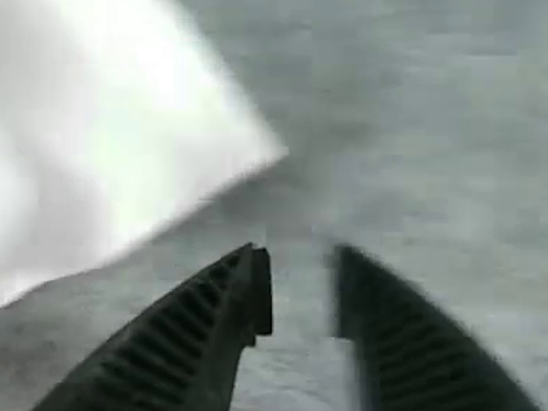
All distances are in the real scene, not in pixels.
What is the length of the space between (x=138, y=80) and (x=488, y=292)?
0.100 metres

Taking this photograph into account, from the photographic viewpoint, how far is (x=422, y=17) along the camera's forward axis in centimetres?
12.3

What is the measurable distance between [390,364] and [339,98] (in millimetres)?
59

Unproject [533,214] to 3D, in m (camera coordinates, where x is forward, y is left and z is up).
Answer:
(0.148, -0.060, -0.002)

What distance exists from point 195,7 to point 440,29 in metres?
0.048

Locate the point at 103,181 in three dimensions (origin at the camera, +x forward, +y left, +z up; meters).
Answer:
(0.150, 0.039, 0.006)

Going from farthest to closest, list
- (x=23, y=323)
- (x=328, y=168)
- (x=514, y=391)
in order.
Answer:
(x=23, y=323) → (x=328, y=168) → (x=514, y=391)

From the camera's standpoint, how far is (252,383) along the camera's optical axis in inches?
7.47

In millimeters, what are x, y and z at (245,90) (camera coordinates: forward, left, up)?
(134, 6, 24)

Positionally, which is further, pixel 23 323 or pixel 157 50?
pixel 23 323

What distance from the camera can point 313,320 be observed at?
0.569 ft

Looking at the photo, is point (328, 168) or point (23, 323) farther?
point (23, 323)

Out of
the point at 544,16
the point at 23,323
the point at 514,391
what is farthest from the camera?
the point at 23,323

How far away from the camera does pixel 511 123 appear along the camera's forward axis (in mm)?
135

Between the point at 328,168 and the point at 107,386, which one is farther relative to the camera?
the point at 328,168

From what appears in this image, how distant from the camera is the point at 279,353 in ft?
0.596

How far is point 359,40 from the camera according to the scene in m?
0.126

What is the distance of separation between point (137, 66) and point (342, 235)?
6.2 cm

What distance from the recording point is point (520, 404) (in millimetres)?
88

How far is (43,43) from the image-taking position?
0.432 ft

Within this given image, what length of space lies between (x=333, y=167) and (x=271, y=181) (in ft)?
0.049

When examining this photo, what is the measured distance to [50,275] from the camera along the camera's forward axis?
0.548ft

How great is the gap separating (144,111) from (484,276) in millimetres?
91
